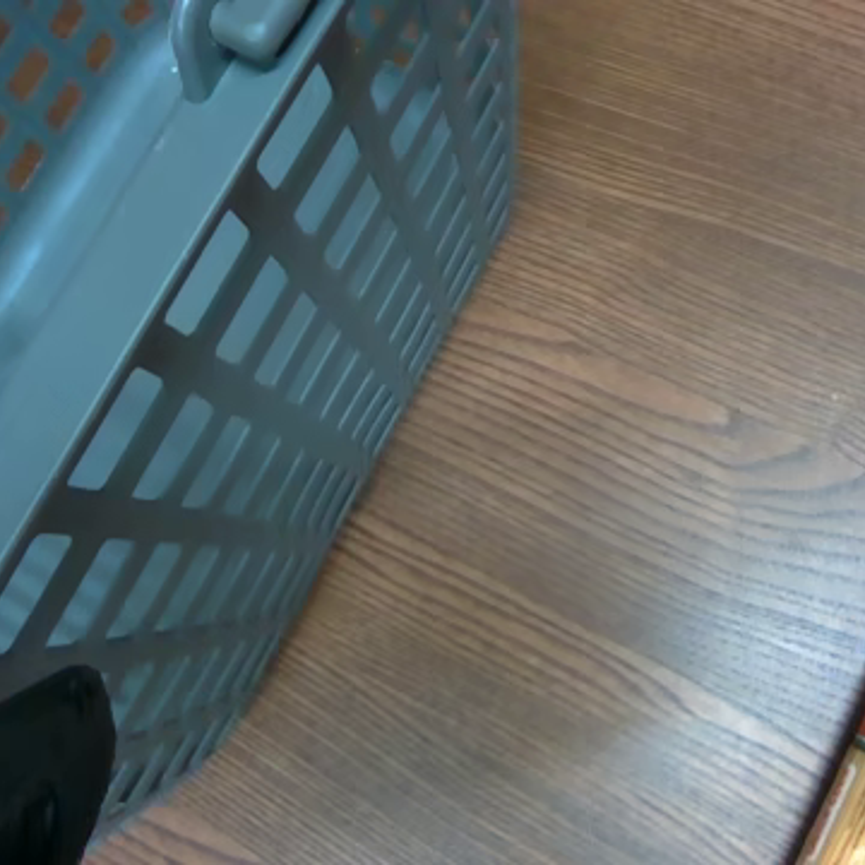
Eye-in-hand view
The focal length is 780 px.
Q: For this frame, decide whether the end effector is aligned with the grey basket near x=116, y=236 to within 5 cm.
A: No.
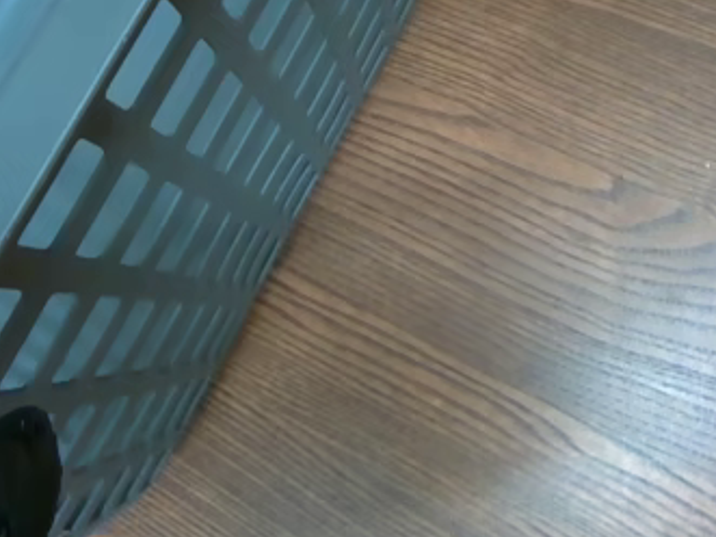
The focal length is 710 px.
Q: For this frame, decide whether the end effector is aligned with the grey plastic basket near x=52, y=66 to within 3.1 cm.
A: No.
